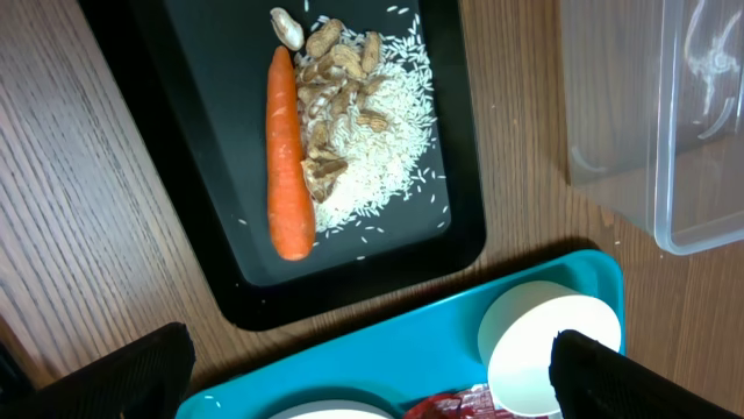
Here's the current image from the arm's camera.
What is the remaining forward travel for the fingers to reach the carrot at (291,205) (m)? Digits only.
0.149
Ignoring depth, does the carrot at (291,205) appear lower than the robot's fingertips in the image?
no
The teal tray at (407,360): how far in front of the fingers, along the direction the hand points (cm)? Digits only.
17.6
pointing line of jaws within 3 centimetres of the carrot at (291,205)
no
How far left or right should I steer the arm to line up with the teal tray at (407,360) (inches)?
right 1.2
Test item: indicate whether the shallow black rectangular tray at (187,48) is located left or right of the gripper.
left
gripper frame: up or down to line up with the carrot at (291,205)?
down
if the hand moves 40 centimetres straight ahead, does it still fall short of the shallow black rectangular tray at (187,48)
no
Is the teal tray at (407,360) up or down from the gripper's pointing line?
down
